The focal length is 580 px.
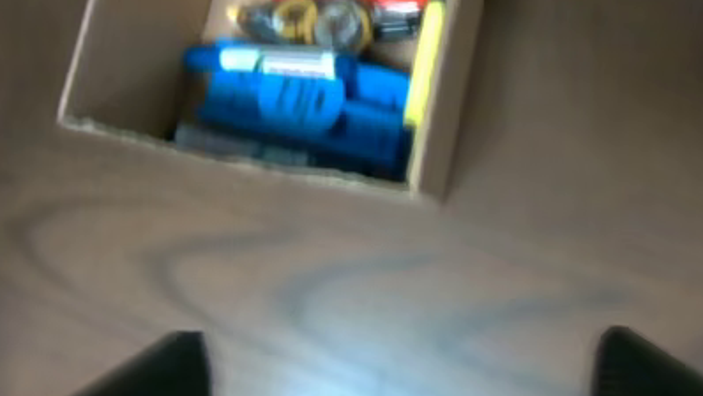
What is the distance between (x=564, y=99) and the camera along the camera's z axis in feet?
1.084

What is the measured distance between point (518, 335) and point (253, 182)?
0.619 ft

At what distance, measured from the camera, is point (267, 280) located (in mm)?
370

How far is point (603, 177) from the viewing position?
32.1 centimetres

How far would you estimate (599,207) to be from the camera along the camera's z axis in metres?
0.320

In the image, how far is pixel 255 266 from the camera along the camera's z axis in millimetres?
373

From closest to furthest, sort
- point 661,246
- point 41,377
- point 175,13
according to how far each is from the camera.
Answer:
1. point 661,246
2. point 175,13
3. point 41,377

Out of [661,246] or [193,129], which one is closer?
[661,246]

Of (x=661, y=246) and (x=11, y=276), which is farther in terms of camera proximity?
(x=11, y=276)

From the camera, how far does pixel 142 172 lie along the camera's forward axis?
400 millimetres

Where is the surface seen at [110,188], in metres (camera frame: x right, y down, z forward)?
(-0.164, -0.007, 0.406)

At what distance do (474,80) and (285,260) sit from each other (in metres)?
0.163

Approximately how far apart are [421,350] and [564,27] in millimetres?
212

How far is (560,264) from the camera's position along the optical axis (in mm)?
323

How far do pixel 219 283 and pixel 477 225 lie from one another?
0.550 ft

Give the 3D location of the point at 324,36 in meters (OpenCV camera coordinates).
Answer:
(-0.016, -0.096, 0.338)

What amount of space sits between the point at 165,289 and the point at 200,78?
0.141 m

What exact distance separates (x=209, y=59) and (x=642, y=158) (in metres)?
0.271

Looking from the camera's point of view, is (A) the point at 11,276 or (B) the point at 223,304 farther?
(A) the point at 11,276

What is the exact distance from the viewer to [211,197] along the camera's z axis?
1.263ft

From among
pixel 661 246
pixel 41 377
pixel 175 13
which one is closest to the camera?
pixel 661 246

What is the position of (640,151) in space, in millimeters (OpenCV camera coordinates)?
(167, -27, 317)

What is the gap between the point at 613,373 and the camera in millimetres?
83
